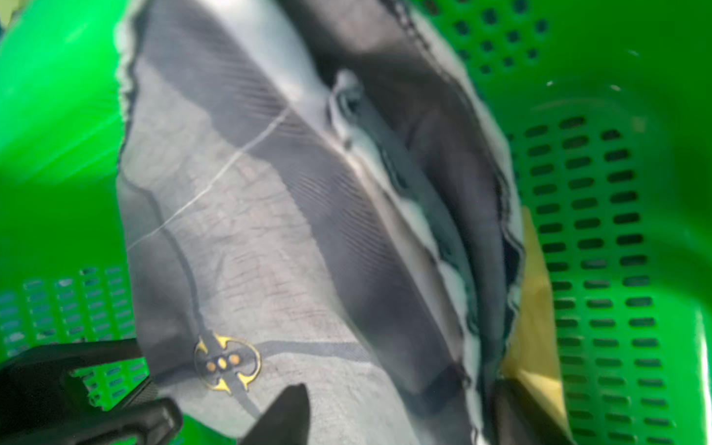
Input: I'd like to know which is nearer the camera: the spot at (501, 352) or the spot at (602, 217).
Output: The spot at (501, 352)
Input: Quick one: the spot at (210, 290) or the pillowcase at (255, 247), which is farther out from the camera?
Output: The spot at (210, 290)
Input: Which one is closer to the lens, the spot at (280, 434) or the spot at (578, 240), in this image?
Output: The spot at (280, 434)
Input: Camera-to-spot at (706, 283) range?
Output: 8.9 centimetres
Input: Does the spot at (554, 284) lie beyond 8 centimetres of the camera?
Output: Yes
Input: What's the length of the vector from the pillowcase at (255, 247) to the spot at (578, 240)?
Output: 11.2 centimetres
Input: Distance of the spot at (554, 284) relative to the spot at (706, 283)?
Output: 4.2 centimetres
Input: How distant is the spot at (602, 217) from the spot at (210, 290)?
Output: 14.8 centimetres
